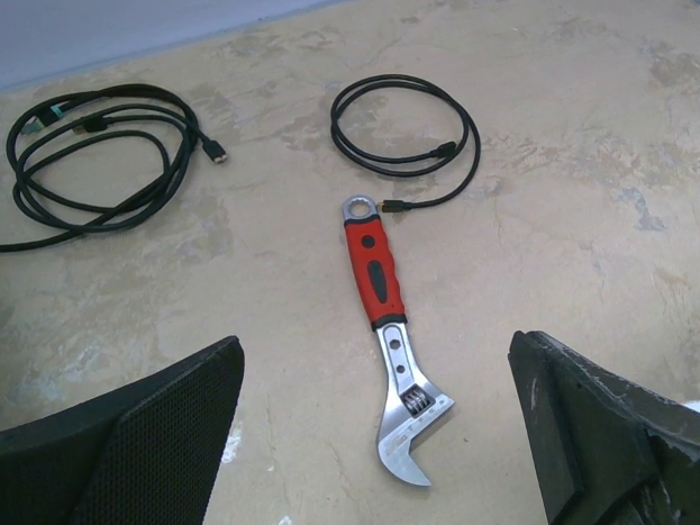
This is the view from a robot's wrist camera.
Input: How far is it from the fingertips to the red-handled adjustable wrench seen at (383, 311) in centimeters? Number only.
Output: 24.4
